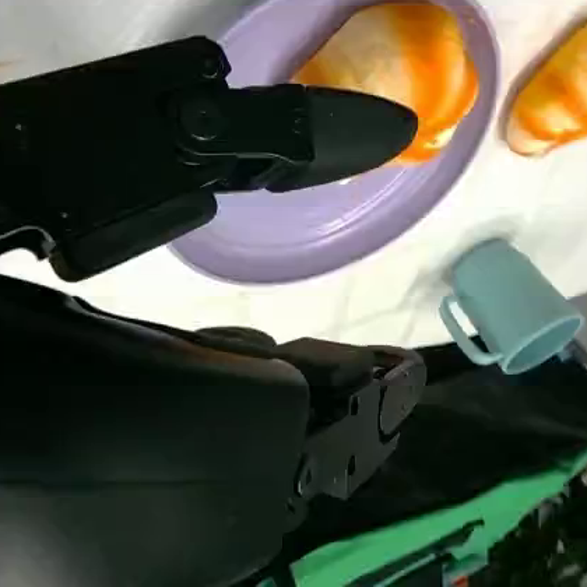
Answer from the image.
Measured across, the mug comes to 111 millimeters.
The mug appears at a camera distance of 431 millimeters.
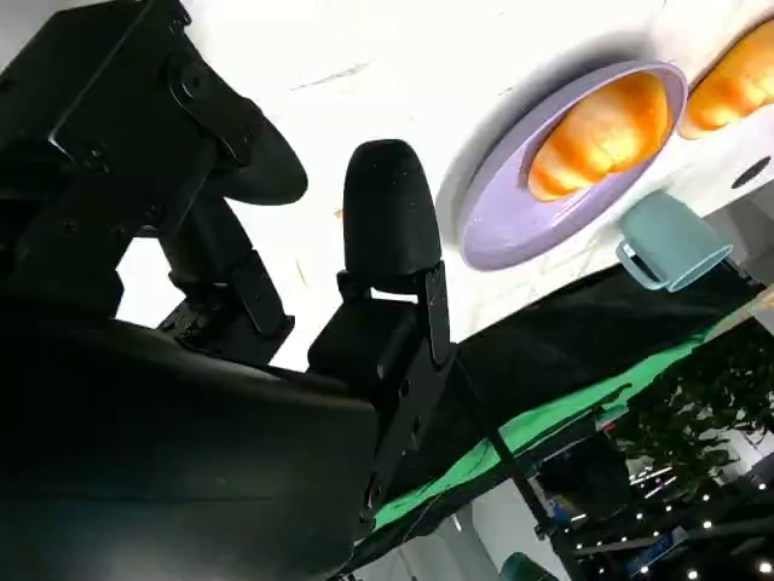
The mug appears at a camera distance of 502 millimeters.
